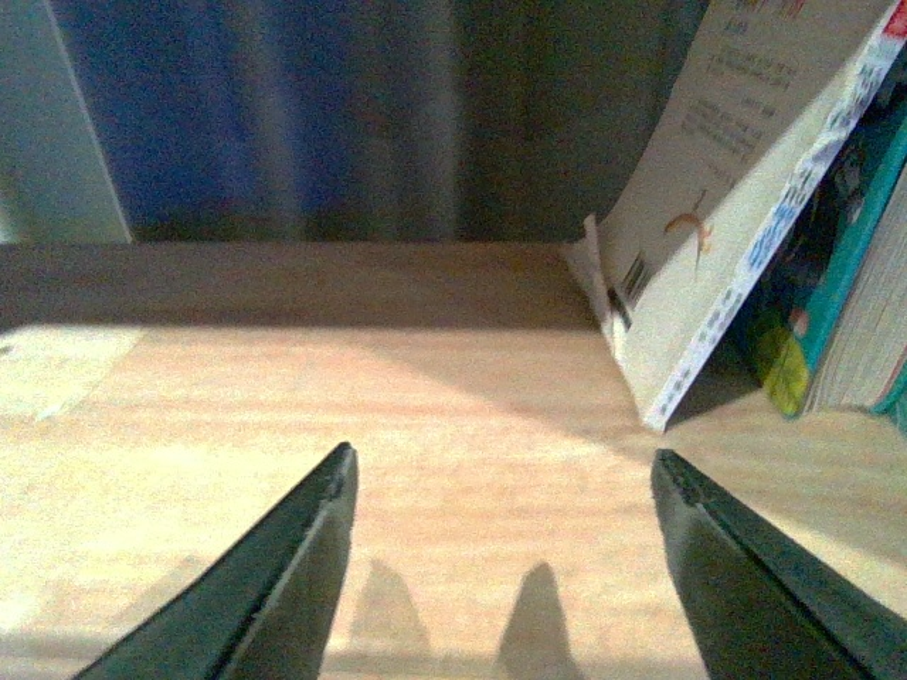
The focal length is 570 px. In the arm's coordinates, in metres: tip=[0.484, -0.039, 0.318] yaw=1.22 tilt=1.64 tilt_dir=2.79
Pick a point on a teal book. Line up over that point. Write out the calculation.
Teal book: at (845, 284)
Spot straight below the gripper: below the picture
Gap right in the picture ≈ 0.132 m
Gap up in the picture ≈ 0.108 m
Picture right, in the arm's axes = (cos(yaw), sin(yaw)) = (cos(1.22), sin(1.22)) = (0.344, 0.939)
Picture up, in the arm's axes = (-sin(yaw), cos(yaw)) = (-0.939, 0.344)
Move = gap right · picture right + gap up · picture up = 0.132 · (0.344, 0.939) + 0.108 · (-0.939, 0.344) = (-0.056, 0.161) m
New position = tip + move = (0.484, -0.039) + (-0.056, 0.161) = (0.428, 0.122) m
Length of the move = √((-0.056)² + 0.161²) = 0.170 m
Lined up to begin with (within 0.02 m)? 0.170 ≥ 0.02, so no
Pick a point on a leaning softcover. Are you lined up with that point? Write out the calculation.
Leaning softcover: at (709, 213)
Spot straight below the gripper: below the picture
Gap right in the picture ≈ 0.091 m
Gap up in the picture ≈ 0.136 m
Picture right, in the arm's axes = (cos(yaw), sin(yaw)) = (cos(1.22), sin(1.22)) = (0.344, 0.939)
Picture up, in the arm's axes = (-sin(yaw), cos(yaw)) = (-0.939, 0.344)
Move = gap right · picture right + gap up · picture up = 0.091 · (0.344, 0.939) + 0.136 · (-0.939, 0.344) = (-0.096, 0.132) m
New position = tip + move = (0.484, -0.039) + (-0.096, 0.132) = (0.388, 0.093) m
Length of the move = √((-0.096)² + 0.132²) = 0.163 m
Lined up (within 0.02 m)? 0.163 ≥ 0.02, so no
